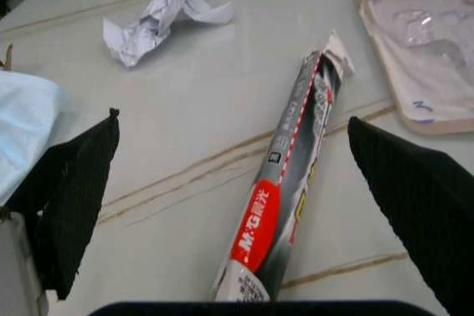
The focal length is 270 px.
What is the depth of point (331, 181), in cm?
17.7
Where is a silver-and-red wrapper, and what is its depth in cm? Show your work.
Position in the image: (286, 185)
Endpoints: (263, 162), (310, 181)
Size in the image = √((310 - 263)² + (181 - 162)²) = 51 px
Actual size ≈ 3.1 cm
Depth = focal length × actual size / size in the image = 270 × 3.1 / 51 = 16.4 cm
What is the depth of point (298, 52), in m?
0.27
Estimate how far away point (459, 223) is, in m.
0.07
